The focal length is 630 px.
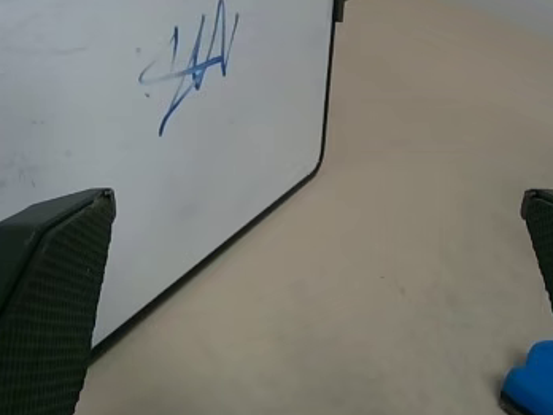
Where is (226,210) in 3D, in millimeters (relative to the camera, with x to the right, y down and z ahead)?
(-20, 1, 251)

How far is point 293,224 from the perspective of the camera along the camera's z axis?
28.7cm

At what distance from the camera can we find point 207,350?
0.23 m

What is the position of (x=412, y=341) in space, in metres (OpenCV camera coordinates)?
(0.051, 0.050, 0.244)

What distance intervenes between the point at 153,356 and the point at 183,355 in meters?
0.01

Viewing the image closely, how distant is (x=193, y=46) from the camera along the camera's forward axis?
19.6 centimetres

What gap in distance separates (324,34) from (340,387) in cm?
14.8

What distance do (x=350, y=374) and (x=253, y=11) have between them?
5.24 inches

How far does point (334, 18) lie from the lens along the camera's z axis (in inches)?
10.89

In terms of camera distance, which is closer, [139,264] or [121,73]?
[121,73]

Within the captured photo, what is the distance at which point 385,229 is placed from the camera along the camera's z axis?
29.5 cm

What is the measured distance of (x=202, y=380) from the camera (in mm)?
215

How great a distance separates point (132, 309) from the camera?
0.22 meters

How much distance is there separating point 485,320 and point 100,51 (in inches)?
7.24

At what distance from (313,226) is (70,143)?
0.479 feet

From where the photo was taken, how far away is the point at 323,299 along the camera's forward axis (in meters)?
0.25

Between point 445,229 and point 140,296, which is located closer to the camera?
point 140,296

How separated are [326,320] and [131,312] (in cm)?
7.4

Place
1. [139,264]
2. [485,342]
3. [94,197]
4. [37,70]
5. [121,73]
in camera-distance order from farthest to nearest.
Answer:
[485,342] → [139,264] → [121,73] → [37,70] → [94,197]

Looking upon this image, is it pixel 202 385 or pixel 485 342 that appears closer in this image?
pixel 202 385

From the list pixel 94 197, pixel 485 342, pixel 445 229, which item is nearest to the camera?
pixel 94 197

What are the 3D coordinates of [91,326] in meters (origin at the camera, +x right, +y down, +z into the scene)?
(-0.027, 0.017, 0.092)

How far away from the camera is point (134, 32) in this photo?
6.73 inches
